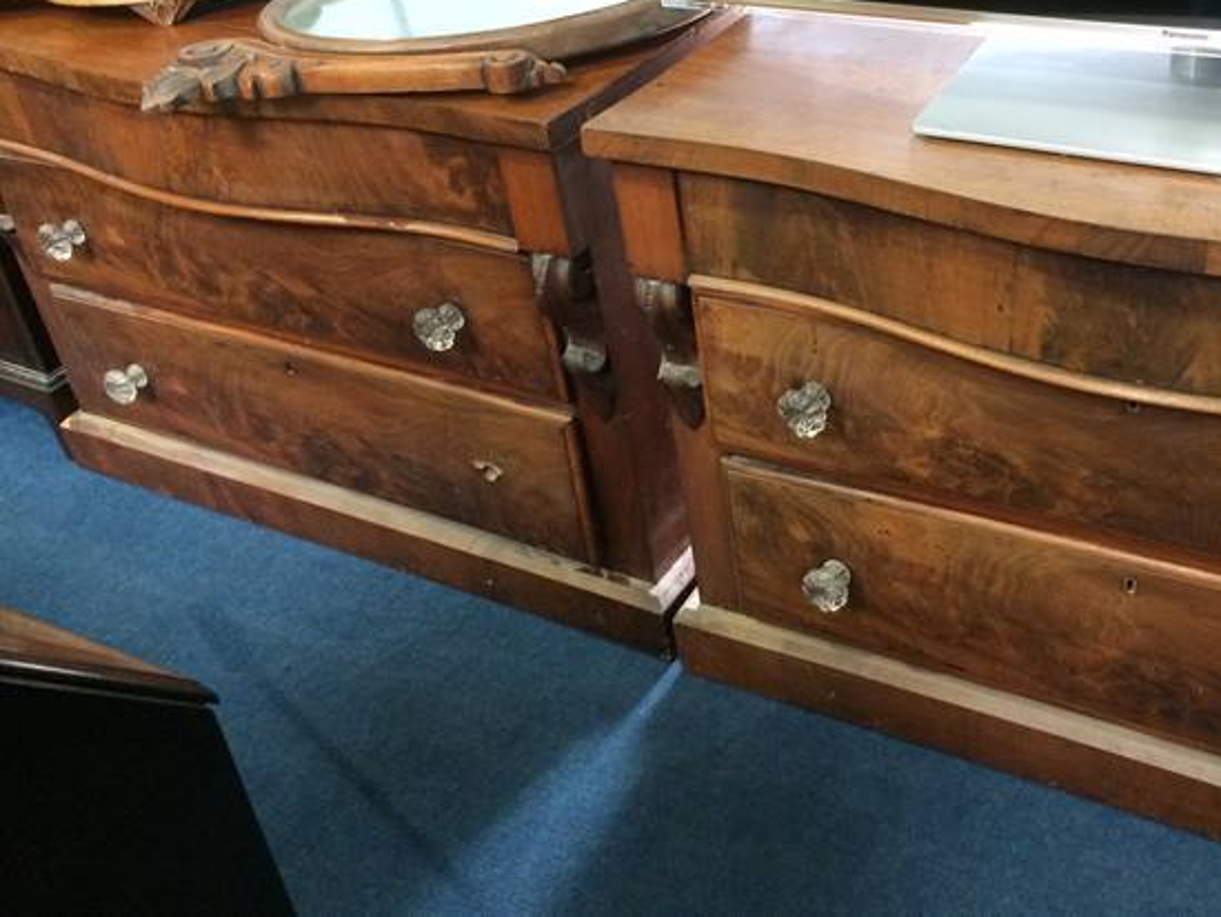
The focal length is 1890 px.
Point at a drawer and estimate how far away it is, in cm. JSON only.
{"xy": [336, 418], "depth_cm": 262.8}
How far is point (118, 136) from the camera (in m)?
2.477
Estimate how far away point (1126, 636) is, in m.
2.173
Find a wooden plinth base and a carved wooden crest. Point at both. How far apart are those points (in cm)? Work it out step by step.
Wooden plinth base: at (389, 531), depth ≈ 268.8 cm
Carved wooden crest: at (334, 74), depth ≈ 222.1 cm
Gap across the image ≈ 59.9 cm
Depth gap = 268.8 - 222.1 = 46.7 cm
Distance = sqrt(gap across the image^2 + depth gap^2) = sqrt(59.9^2 + 46.7^2) = 76.0 cm
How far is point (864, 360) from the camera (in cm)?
215.0
